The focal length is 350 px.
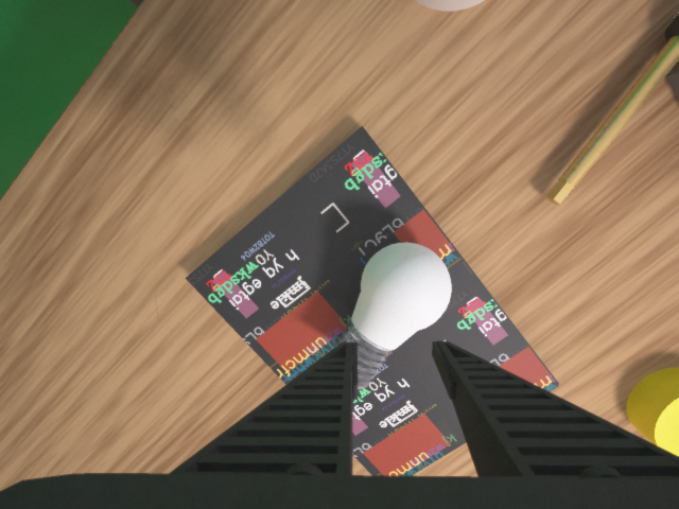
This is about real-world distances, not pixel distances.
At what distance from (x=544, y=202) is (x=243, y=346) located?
0.187 m

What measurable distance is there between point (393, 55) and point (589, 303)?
6.71 inches

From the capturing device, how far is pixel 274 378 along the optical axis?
0.701ft

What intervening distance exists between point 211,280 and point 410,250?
109mm

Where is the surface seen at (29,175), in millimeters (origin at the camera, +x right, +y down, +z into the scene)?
(-169, -43, 189)

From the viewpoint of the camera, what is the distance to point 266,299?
191mm

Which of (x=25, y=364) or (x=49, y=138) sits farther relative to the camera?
(x=25, y=364)

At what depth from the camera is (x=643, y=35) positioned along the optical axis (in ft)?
0.532

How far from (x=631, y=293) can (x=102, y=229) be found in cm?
29.7

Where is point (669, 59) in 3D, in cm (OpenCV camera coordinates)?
(14.6, -8.6, 15.3)

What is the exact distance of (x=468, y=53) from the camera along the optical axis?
6.57 inches

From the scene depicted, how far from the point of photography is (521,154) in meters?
0.177

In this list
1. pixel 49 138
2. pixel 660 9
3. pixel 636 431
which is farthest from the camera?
pixel 636 431

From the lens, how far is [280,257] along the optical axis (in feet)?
0.606

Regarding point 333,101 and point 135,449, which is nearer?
point 333,101

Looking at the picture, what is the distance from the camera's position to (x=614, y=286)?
192mm

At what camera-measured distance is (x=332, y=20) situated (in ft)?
0.543
